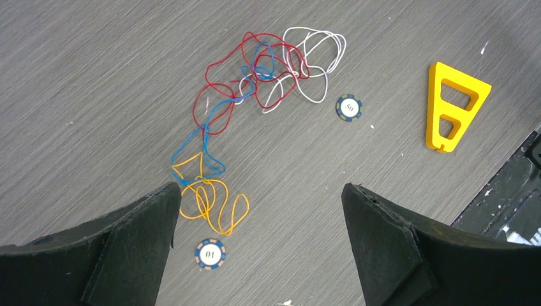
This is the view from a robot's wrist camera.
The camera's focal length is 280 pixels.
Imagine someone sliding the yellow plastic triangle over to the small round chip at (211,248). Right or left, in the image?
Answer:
left
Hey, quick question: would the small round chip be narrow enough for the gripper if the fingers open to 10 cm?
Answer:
yes
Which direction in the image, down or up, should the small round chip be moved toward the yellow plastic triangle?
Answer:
up
